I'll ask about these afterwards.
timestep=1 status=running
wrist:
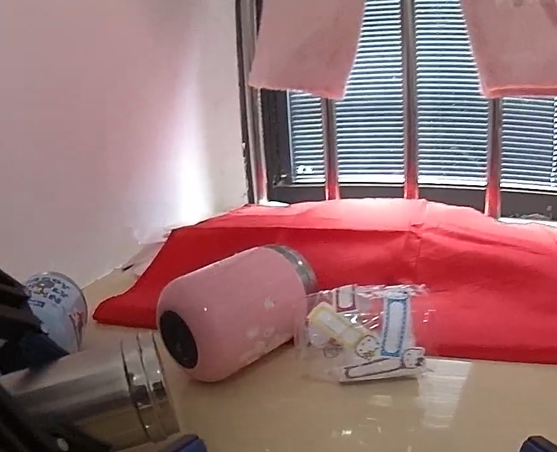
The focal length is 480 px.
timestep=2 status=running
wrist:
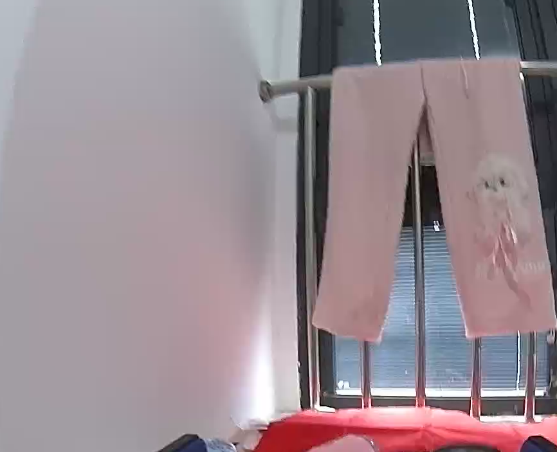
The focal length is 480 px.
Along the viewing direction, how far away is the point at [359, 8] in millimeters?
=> 1426mm
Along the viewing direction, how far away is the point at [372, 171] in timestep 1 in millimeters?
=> 819mm
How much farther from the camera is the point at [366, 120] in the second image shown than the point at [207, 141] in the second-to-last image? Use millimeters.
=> 177mm
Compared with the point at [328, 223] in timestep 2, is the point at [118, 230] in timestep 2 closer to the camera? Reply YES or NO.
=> YES
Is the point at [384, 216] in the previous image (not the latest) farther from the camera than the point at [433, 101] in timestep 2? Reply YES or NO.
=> NO
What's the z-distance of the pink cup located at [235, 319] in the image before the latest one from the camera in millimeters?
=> 341mm
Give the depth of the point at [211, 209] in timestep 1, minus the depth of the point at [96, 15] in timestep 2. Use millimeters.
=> 288mm
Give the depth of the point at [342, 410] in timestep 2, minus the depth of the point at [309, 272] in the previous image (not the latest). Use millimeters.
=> 660mm
